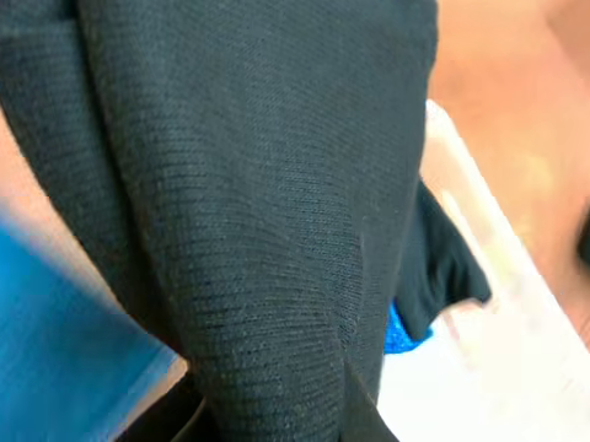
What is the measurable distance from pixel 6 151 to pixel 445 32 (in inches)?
28.57

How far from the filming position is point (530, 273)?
1.262 feet

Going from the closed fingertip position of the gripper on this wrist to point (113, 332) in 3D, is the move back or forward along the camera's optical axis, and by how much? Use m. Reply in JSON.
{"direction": "forward", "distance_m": 0.212}

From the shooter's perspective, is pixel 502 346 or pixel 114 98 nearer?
pixel 114 98

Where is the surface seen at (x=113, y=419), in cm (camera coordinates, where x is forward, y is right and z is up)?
(28.9, -13.4, -14.6)

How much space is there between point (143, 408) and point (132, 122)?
1.001ft

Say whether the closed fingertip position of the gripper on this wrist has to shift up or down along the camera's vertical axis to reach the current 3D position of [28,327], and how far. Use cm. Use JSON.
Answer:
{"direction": "down", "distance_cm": 4.3}

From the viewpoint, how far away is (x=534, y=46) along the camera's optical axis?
33.93 inches

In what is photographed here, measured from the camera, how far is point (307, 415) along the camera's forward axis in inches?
2.40

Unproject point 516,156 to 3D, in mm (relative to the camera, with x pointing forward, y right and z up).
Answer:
(682, 377, 110)

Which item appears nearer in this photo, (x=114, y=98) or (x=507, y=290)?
(x=114, y=98)

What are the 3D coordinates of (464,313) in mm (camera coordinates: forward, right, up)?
(458, 193, -106)

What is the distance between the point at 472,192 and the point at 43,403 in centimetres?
41.4

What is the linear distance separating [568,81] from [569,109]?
0.295 feet

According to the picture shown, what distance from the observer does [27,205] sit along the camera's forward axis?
363 millimetres

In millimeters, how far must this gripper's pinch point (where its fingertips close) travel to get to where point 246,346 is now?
38

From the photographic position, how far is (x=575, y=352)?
0.365m

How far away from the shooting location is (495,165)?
65.1 cm

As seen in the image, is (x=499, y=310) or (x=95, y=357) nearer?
(x=95, y=357)

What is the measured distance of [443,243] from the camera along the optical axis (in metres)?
0.416

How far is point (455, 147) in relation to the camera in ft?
1.382

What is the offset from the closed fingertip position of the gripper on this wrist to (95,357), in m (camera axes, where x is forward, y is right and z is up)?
(0.199, -0.147, -0.069)

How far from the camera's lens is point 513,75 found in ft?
2.563

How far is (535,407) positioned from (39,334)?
46.8 cm

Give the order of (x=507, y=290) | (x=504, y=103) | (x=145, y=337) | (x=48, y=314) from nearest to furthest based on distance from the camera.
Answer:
(x=48, y=314)
(x=145, y=337)
(x=507, y=290)
(x=504, y=103)

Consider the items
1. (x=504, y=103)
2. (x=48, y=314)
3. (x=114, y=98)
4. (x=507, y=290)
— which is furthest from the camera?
(x=504, y=103)
